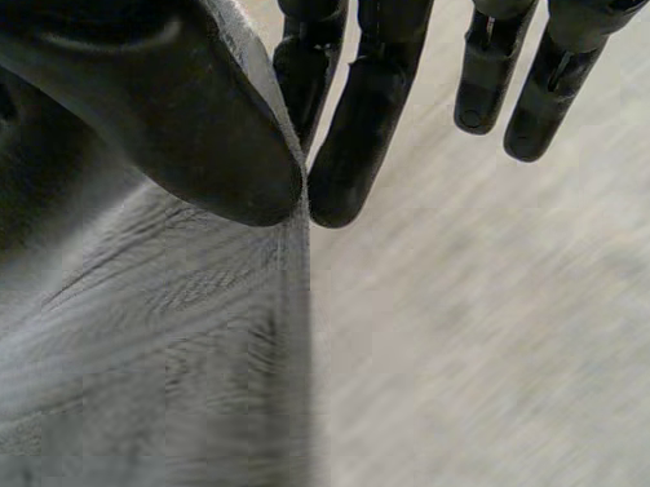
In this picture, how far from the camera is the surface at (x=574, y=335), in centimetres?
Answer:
Approx. 55.8 centimetres.
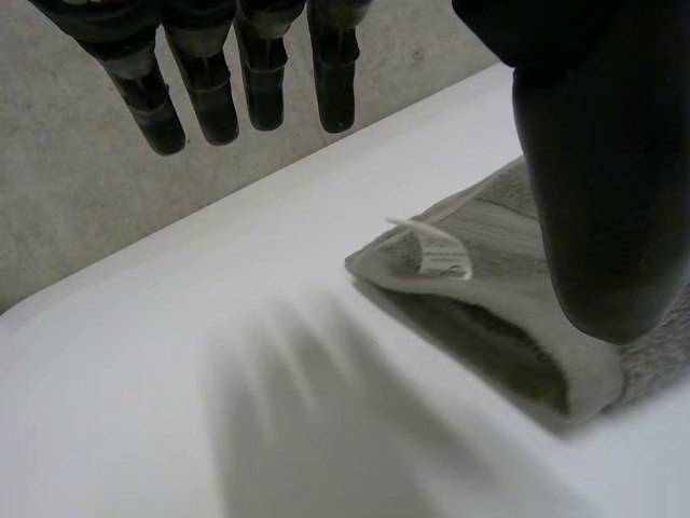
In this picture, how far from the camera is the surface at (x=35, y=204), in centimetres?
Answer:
Approx. 58.1 centimetres.
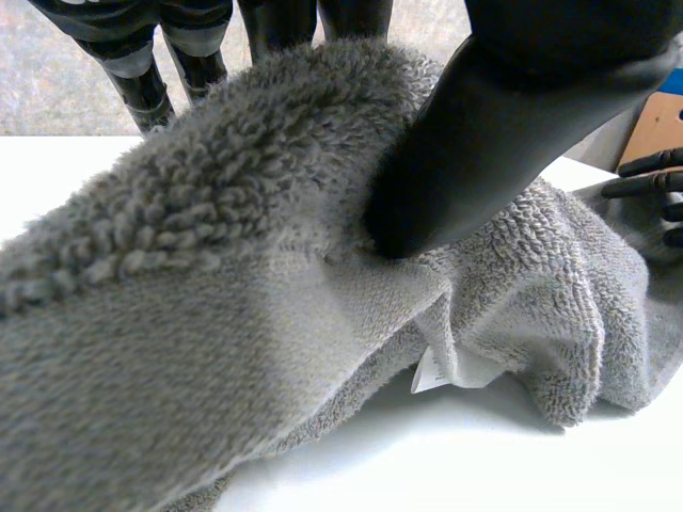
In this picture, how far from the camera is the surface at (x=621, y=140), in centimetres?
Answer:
Approx. 127.9 centimetres.
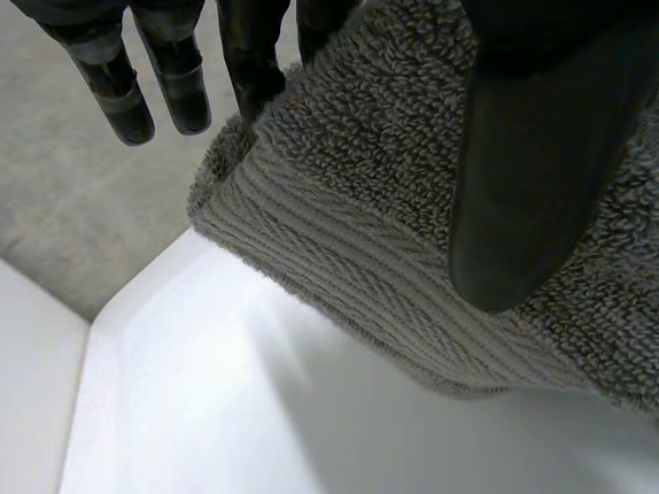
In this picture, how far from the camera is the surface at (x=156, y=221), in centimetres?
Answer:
Approx. 62.6 centimetres.
